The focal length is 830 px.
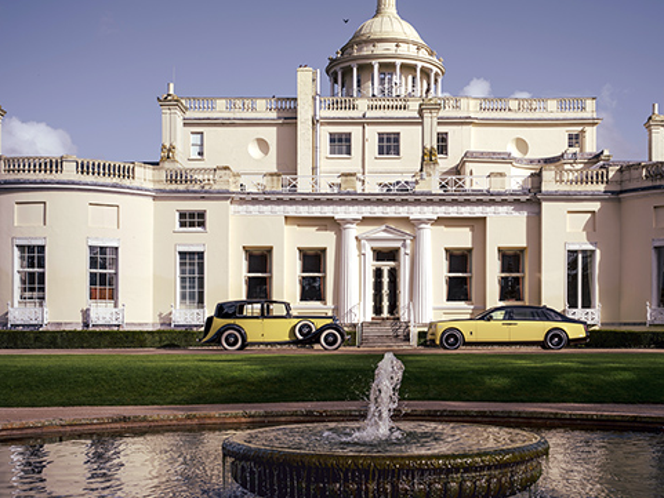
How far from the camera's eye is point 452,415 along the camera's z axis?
13848mm

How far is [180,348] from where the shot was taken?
29.9m

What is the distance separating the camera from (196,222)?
113ft

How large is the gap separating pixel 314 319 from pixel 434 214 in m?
9.02

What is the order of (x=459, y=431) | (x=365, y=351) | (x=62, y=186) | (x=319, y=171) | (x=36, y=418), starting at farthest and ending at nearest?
(x=319, y=171) → (x=62, y=186) → (x=365, y=351) → (x=36, y=418) → (x=459, y=431)

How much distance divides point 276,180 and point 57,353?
1299 cm

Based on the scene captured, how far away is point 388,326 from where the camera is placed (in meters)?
32.0

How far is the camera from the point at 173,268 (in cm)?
3414

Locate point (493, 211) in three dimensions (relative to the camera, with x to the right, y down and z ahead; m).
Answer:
(6.76, -1.56, 34.58)

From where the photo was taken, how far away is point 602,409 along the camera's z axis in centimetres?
1458

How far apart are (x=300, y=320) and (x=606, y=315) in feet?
44.1

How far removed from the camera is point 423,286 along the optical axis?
34539mm

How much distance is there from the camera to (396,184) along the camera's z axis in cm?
4018

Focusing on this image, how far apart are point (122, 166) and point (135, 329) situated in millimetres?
6431

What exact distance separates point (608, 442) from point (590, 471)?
2.02 m

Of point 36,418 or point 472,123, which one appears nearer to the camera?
point 36,418

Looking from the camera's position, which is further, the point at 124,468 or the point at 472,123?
the point at 472,123

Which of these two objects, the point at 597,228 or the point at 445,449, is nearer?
the point at 445,449

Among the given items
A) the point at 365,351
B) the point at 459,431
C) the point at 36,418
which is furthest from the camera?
the point at 365,351

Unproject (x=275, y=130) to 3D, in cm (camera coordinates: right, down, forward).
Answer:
(-304, -642, 4548)

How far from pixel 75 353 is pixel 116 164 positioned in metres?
10.1

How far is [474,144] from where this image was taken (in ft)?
147

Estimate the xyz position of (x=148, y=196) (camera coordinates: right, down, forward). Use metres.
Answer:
(-7.37, -2.11, 34.19)
